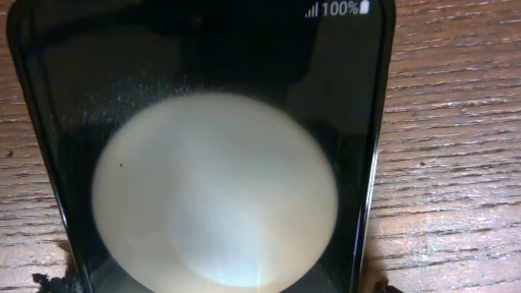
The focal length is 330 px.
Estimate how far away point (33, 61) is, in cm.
6.6
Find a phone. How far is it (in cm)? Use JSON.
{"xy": [113, 55], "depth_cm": 6.5}
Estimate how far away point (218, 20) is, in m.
0.062
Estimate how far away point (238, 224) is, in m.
0.078
